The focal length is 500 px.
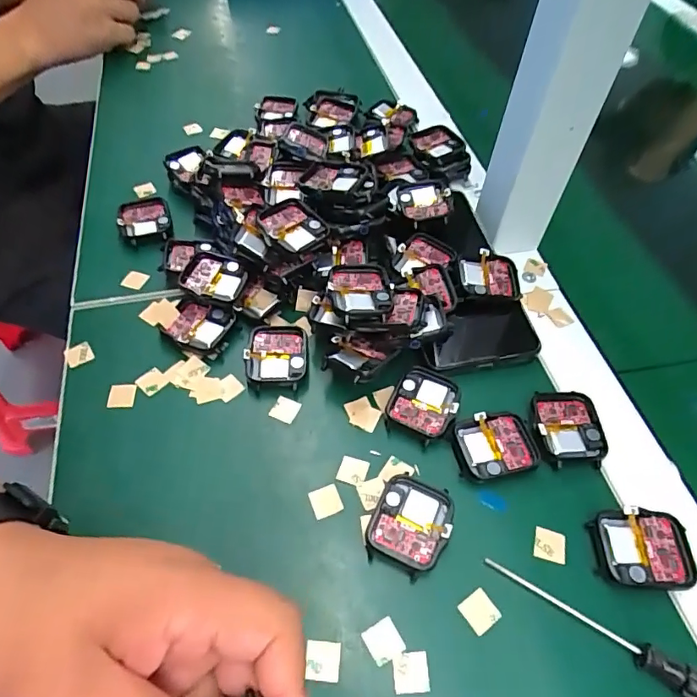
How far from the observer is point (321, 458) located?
0.938ft

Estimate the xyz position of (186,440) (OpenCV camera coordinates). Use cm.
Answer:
(-9.4, 5.3, 29.3)

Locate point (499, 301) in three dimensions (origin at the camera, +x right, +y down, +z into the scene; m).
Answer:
(0.102, -0.032, 0.340)

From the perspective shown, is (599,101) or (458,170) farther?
(458,170)

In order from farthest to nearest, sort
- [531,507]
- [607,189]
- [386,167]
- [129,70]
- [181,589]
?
[607,189], [129,70], [386,167], [531,507], [181,589]

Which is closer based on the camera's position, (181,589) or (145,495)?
(181,589)

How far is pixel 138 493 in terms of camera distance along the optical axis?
274 mm

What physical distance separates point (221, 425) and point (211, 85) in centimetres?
41.9

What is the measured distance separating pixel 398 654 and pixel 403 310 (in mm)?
180

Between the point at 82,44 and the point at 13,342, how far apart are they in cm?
89.1

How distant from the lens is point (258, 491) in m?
0.274

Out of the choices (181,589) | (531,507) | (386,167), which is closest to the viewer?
(181,589)

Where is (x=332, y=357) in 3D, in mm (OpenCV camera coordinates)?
(-9, 5, 300)

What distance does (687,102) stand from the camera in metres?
1.022

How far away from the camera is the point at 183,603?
174 mm

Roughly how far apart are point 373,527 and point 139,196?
1.086ft

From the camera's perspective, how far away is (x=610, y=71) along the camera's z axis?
28.0 centimetres

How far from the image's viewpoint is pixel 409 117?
1.589ft

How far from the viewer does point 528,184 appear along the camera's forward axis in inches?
13.20

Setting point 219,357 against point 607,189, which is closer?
point 219,357

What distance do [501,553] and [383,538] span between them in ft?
0.198

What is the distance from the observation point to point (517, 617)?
24.0cm

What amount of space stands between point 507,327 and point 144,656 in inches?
10.95
